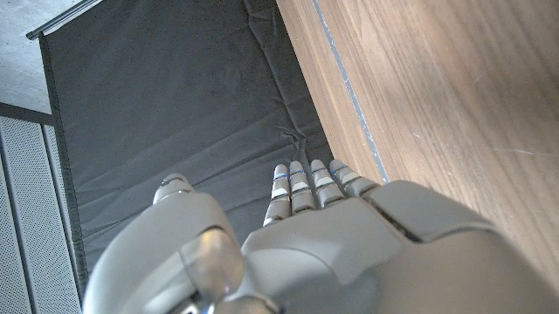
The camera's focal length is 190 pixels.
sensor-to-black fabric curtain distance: 61 cm.
